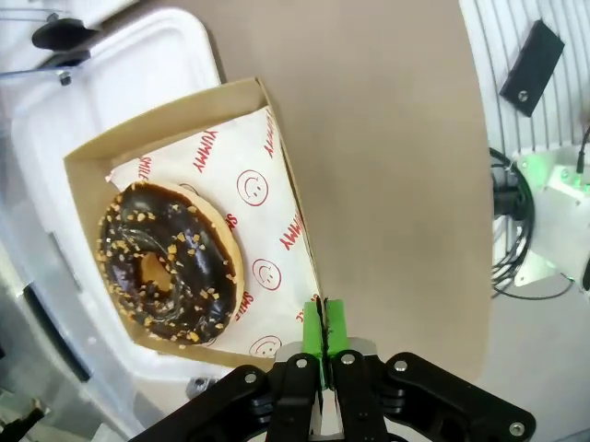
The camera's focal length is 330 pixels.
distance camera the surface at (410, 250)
35.3 cm
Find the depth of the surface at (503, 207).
42.9 cm
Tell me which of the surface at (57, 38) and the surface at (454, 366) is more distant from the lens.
The surface at (454, 366)
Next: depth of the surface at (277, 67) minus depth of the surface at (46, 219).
-8.5 cm
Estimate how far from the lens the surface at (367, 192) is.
33.2 cm
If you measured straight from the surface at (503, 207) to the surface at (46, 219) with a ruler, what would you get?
65.9 cm
